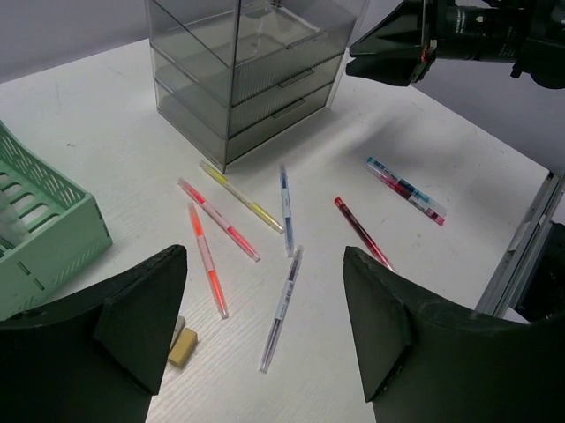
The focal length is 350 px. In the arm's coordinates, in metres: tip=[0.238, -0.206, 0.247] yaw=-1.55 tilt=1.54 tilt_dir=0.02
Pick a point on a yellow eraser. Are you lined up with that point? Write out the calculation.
Yellow eraser: at (183, 348)
Spot straight below the gripper: (225, 378)
Gap right in the image ≈ -0.044 m
Gap up in the image ≈ 0.021 m
Image right, in the arm's axes = (cos(yaw), sin(yaw)) = (cos(-1.55), sin(-1.55)) = (0.021, -1.000)
Image up, in the arm's axes = (-sin(yaw), cos(yaw)) = (1.000, 0.021)
Move = gap right × image right + gap up × image up = -0.044 × (0.021, -1.000) + 0.021 × (1.000, 0.021) = (0.020, 0.044) m
Goal = tip + move = (0.238, -0.206) + (0.020, 0.044) = (0.258, -0.162) m
Length of the move = √(0.020² + 0.044²) = 0.048 m
Lined up (within 0.02 m)? 0.048 ≥ 0.02, so no
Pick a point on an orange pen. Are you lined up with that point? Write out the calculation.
Orange pen: at (203, 246)
Spot straight below the gripper: (225, 378)
Gap right in the image ≈ -0.040 m
Gap up in the image ≈ 0.143 m
Image right, in the arm's axes = (cos(yaw), sin(yaw)) = (cos(-1.55), sin(-1.55)) = (0.021, -1.000)
Image up, in the arm's axes = (-sin(yaw), cos(yaw)) = (1.000, 0.021)
Move = gap right × image right + gap up × image up = -0.040 × (0.021, -1.000) + 0.143 × (1.000, 0.021) = (0.142, 0.043) m
Goal = tip + move = (0.238, -0.206) + (0.142, 0.043) = (0.380, -0.163) m
Length of the move = √(0.142² + 0.043²) = 0.148 m
Lined up (within 0.02 m)? 0.148 ≥ 0.02, so no
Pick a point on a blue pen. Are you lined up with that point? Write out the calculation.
Blue pen: at (289, 238)
Spot straight below the gripper: (225, 378)
Gap right in the image ≈ 0.065 m
Gap up in the image ≈ 0.169 m
Image right, in the arm's axes = (cos(yaw), sin(yaw)) = (cos(-1.55), sin(-1.55)) = (0.021, -1.000)
Image up, in the arm's axes = (-sin(yaw), cos(yaw)) = (1.000, 0.021)
Move = gap right × image right + gap up × image up = 0.065 × (0.021, -1.000) + 0.169 × (1.000, 0.021) = (0.170, -0.061) m
Goal = tip + move = (0.238, -0.206) + (0.170, -0.061) = (0.408, -0.267) m
Length of the move = √(0.170² + (-0.061)²) = 0.181 m
Lined up (within 0.02 m)? 0.181 ≥ 0.02, so no
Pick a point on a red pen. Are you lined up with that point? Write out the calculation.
Red pen: at (344, 209)
Spot straight below the gripper: (225, 378)
Gap right in the image ≈ 0.143 m
Gap up in the image ≈ 0.223 m
Image right, in the arm's axes = (cos(yaw), sin(yaw)) = (cos(-1.55), sin(-1.55)) = (0.021, -1.000)
Image up, in the arm's axes = (-sin(yaw), cos(yaw)) = (1.000, 0.021)
Move = gap right × image right + gap up × image up = 0.143 × (0.021, -1.000) + 0.223 × (1.000, 0.021) = (0.226, -0.138) m
Goal = tip + move = (0.238, -0.206) + (0.226, -0.138) = (0.464, -0.344) m
Length of the move = √(0.226² + (-0.138)²) = 0.265 m
Lined up (within 0.02 m)? 0.265 ≥ 0.02, so no
